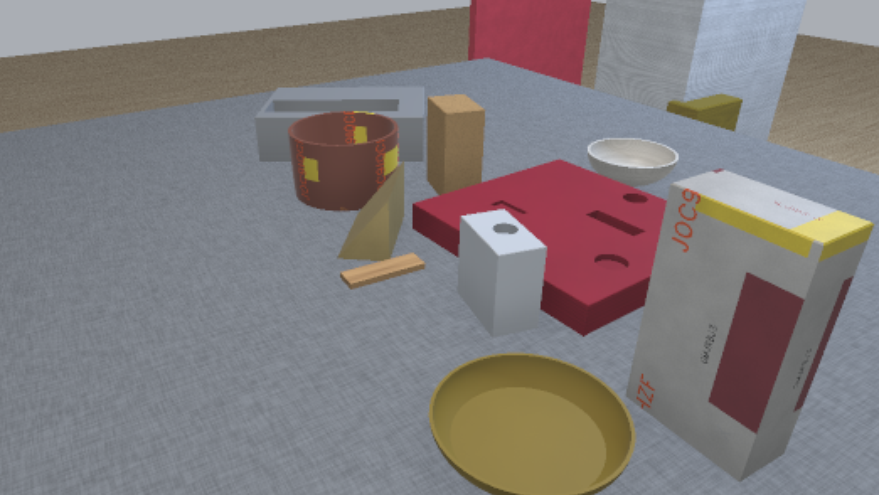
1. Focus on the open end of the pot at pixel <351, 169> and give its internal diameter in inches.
4.1
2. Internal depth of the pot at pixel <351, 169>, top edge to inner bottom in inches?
2.5
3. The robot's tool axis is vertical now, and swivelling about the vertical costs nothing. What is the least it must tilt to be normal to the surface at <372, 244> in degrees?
90
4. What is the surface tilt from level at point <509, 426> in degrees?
0
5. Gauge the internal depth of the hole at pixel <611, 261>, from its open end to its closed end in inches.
0.2
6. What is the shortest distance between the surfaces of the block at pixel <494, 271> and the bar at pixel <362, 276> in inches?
1.7
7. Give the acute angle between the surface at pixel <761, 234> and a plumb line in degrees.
0
